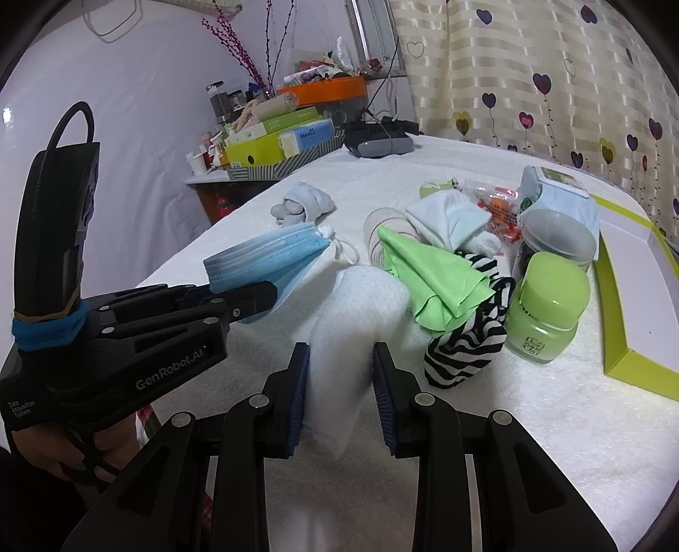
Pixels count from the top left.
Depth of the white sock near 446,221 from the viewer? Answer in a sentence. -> Its depth is about 170 mm.
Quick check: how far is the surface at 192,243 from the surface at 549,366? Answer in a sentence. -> That's roughly 469 mm.
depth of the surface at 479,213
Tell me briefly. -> Somewhere near 171 mm.
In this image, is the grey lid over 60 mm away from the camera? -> yes
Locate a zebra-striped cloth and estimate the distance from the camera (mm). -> 467,340, 136 mm
